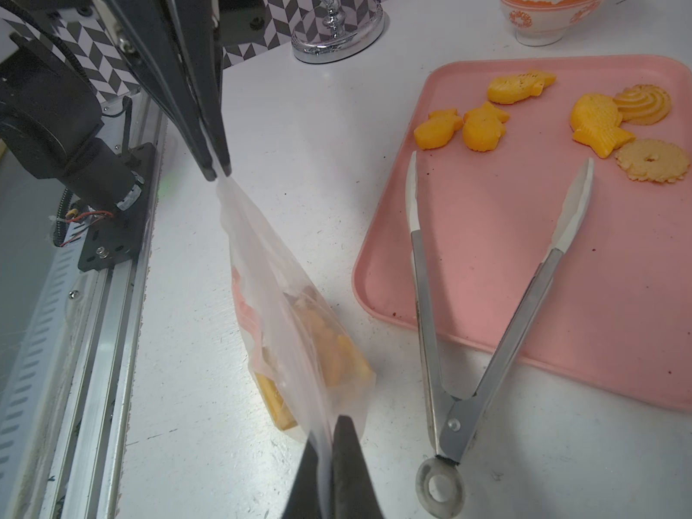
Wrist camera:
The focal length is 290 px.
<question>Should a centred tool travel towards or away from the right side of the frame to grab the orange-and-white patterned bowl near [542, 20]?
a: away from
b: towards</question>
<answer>b</answer>
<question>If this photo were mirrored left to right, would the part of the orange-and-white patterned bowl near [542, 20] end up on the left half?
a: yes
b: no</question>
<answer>a</answer>
